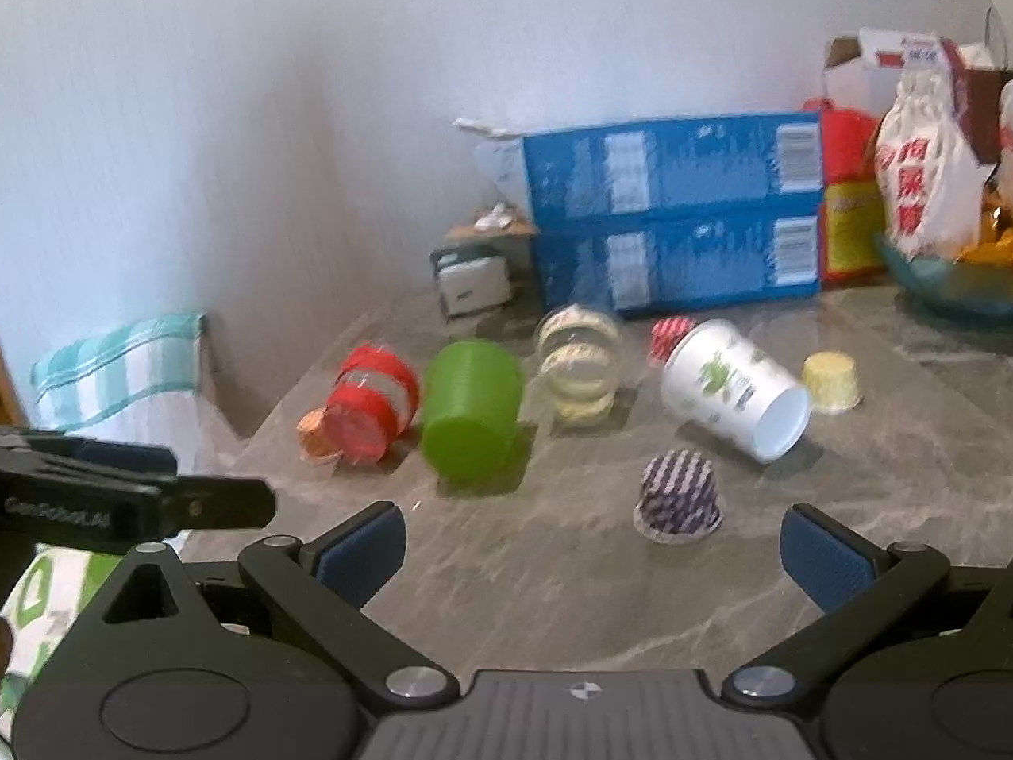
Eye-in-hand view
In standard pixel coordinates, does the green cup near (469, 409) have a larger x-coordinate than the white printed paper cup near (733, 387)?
No.
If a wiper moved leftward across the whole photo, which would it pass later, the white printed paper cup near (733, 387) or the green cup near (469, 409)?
The green cup.
